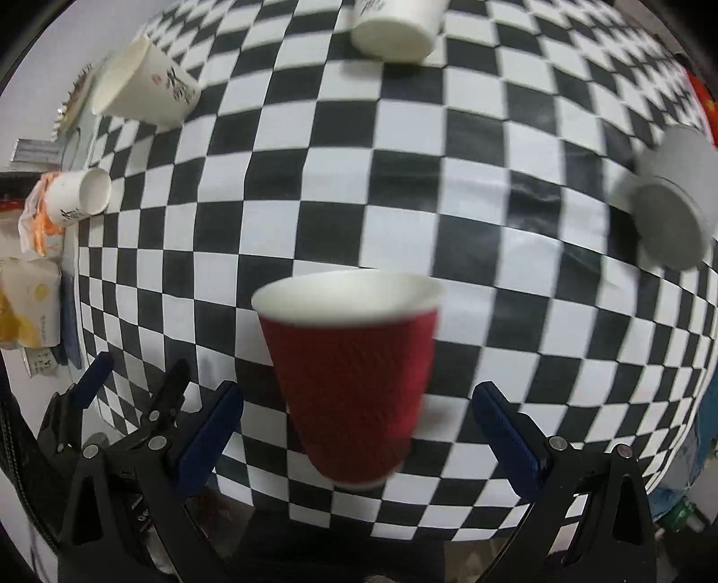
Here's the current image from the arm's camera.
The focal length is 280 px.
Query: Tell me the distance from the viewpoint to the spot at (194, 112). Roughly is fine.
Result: 17 cm
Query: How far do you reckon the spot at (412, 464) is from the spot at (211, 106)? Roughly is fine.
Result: 34 cm
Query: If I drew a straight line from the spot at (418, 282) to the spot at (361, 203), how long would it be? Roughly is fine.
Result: 6 cm
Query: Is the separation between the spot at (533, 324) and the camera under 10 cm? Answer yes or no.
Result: No
